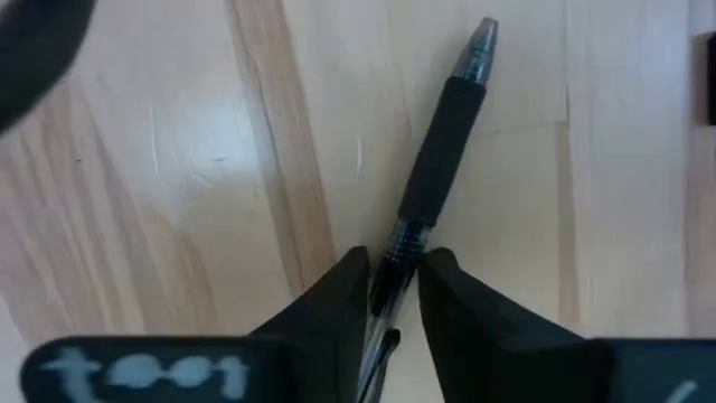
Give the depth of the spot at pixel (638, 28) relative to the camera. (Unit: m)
0.088 m
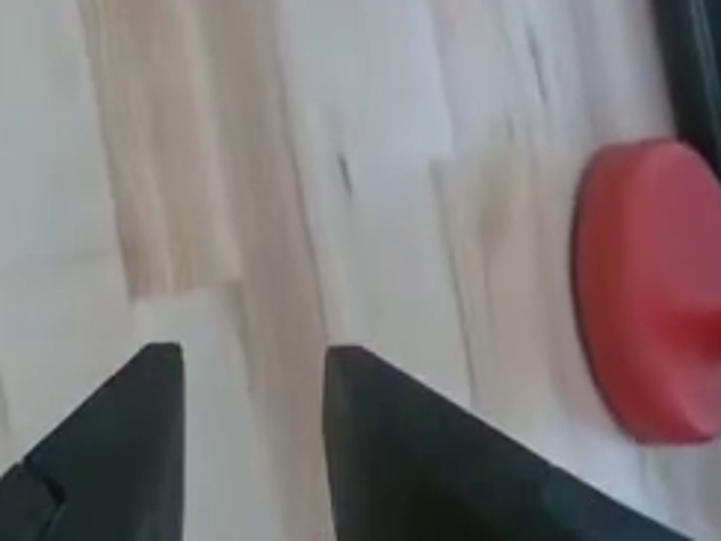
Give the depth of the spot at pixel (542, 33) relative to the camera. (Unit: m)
0.460 m
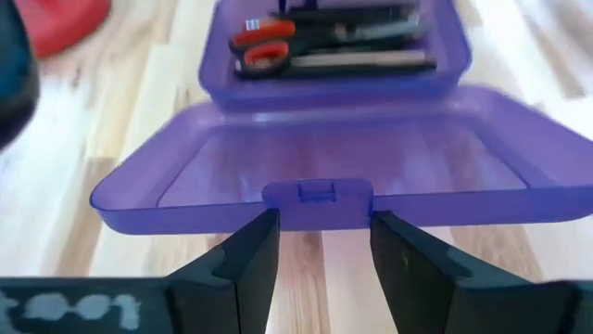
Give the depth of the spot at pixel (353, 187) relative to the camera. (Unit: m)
0.111 m
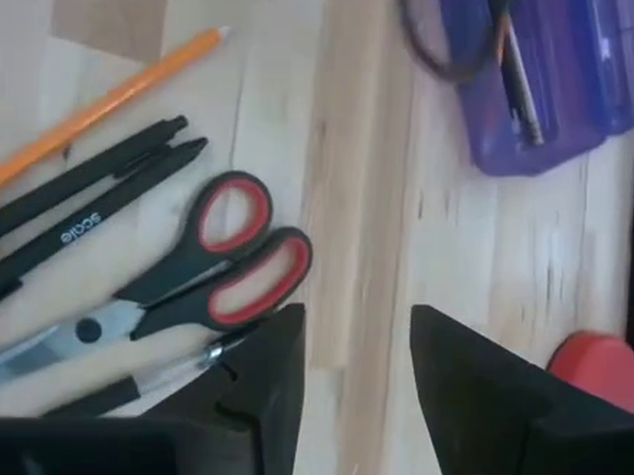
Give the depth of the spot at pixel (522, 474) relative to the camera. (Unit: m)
0.060 m
